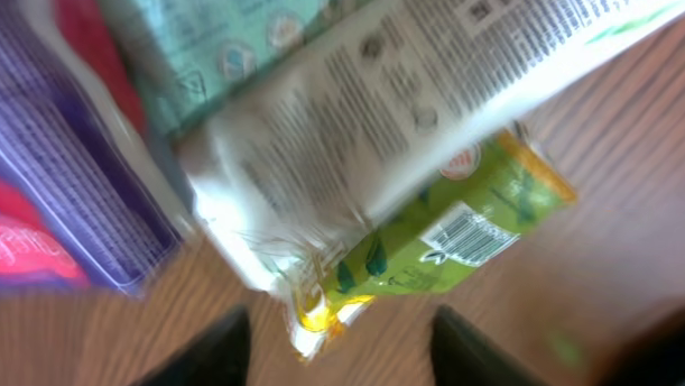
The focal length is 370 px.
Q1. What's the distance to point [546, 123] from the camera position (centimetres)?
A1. 16.8 cm.

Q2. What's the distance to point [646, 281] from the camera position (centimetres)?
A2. 23.5 cm.

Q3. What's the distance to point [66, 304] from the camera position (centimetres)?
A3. 19.7 cm.

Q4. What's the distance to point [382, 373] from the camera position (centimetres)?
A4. 25.8 cm.

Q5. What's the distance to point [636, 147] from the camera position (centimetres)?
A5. 18.0 cm.

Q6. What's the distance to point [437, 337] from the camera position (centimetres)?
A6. 8.7 cm.

